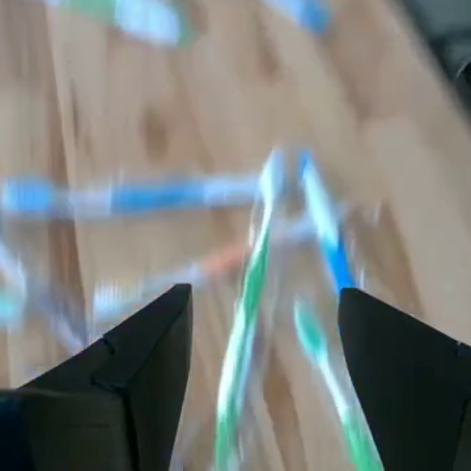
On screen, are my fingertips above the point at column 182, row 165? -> no
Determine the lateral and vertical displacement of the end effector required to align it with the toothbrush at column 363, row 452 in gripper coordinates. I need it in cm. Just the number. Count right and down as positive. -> [+6.1, +12.5]
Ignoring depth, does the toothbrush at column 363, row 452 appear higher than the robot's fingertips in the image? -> no
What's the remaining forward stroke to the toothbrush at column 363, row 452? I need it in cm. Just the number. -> 7.3
